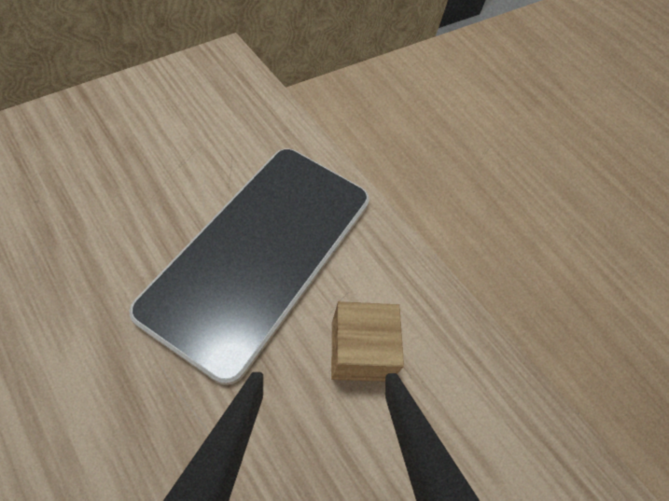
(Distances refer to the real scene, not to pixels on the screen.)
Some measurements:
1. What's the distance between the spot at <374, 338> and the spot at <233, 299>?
around 0.08 meters
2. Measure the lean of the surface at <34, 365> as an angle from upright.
around 90°
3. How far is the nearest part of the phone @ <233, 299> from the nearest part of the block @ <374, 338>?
around 0.02 meters
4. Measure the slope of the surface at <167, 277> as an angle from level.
around 1°
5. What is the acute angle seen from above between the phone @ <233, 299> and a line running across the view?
around 58°
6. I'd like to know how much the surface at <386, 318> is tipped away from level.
around 0°
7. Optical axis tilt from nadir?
around 30°
